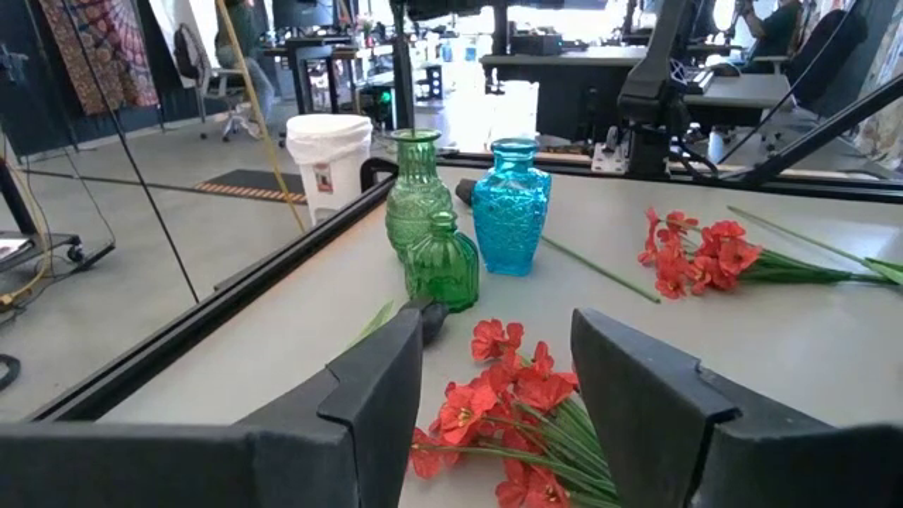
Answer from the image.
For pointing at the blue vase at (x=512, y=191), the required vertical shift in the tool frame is down.
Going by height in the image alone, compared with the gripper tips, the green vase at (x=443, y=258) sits higher.
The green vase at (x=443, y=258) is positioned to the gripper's left.
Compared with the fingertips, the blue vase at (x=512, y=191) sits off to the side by 4.2 centimeters right.
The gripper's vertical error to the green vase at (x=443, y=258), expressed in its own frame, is 7.9 centimeters down.
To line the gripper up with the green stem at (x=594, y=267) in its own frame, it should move 13.3 centimeters right and 11.4 centimeters down.
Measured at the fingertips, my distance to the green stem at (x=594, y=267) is 38.6 centimeters.
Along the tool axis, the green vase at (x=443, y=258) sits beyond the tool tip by 27.4 centimeters.
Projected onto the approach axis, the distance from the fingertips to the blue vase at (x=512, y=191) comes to 31.9 centimeters.
